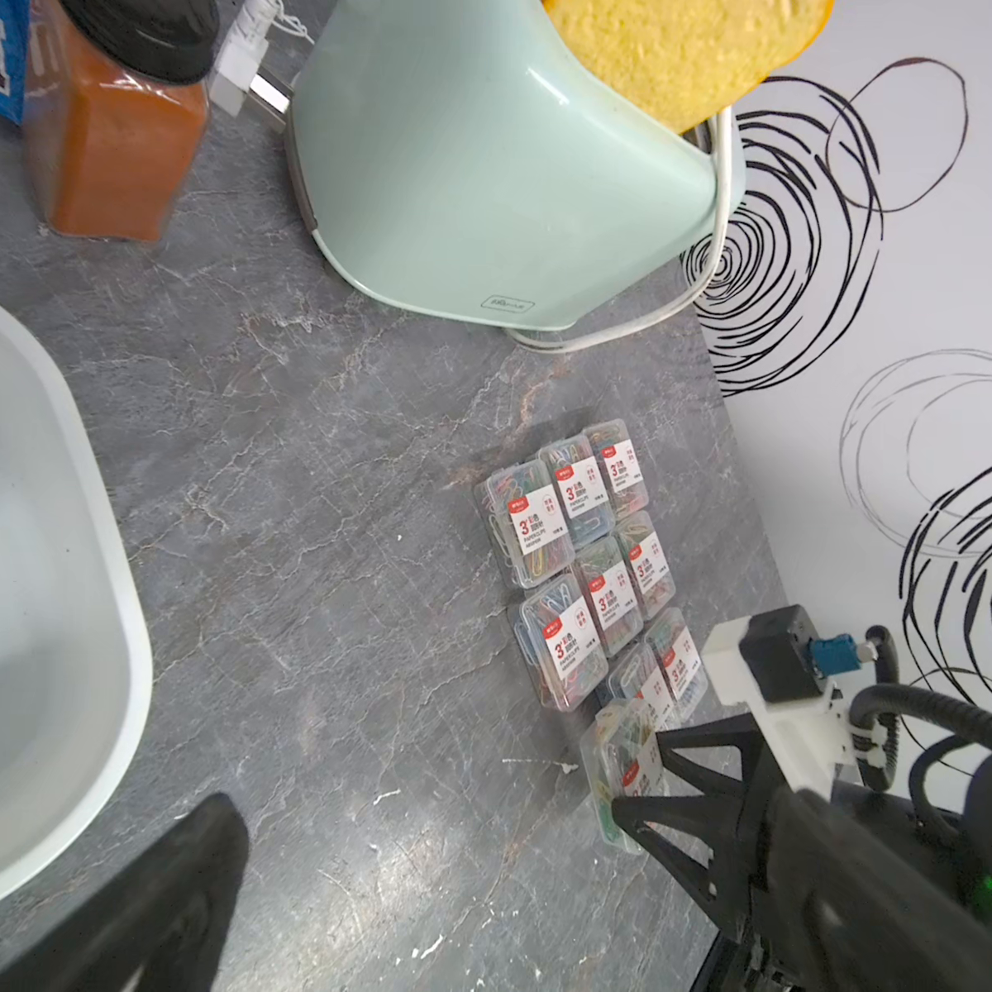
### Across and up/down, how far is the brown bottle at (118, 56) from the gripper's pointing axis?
left: 11.8cm, up: 12.5cm

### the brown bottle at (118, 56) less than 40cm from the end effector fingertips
yes

